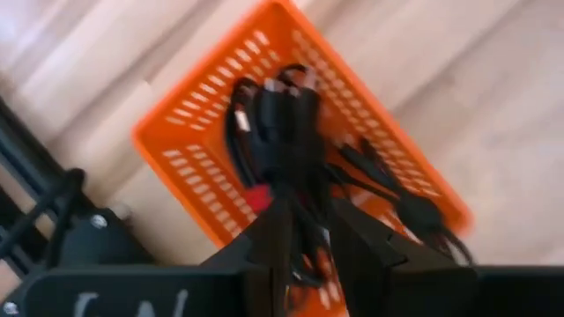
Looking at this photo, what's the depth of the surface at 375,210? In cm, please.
about 19 centimeters
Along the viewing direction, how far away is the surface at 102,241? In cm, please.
about 20 centimeters
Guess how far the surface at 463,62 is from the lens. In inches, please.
about 7 inches
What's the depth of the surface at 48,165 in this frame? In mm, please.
about 218 millimeters
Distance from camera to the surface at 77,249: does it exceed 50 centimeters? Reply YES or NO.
NO
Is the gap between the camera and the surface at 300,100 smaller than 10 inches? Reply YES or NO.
YES
